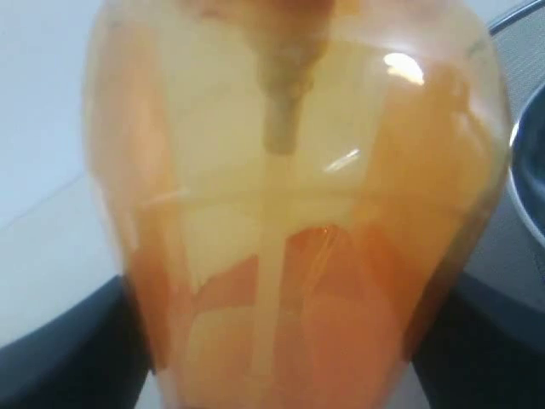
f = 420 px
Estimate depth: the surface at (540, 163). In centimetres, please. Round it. The depth is 19 cm.
